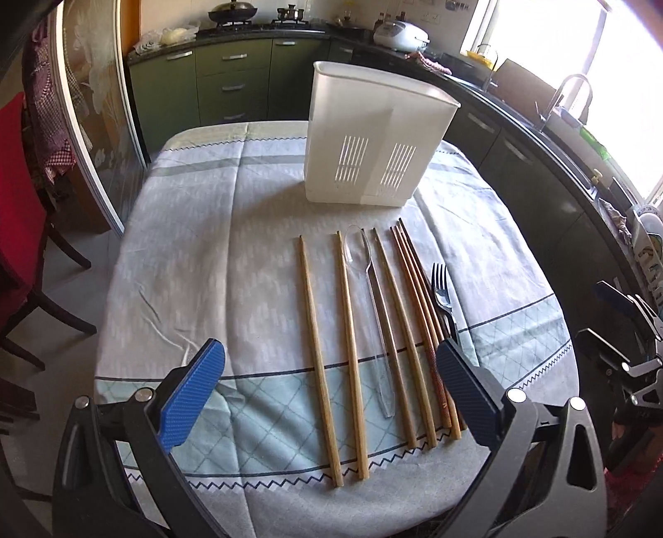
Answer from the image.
Who's farther from the camera here, point column 260, row 291 or point column 287, row 152?
Answer: point column 287, row 152
how about point column 180, row 95, is it farther than 18 in from the camera
(yes/no)
Answer: yes
Checking: how far is point column 424, row 69 from my camera right now?
Answer: ~30.5 in
At what distance from the camera does point column 141, row 428 appear?
Answer: ~1.9 in
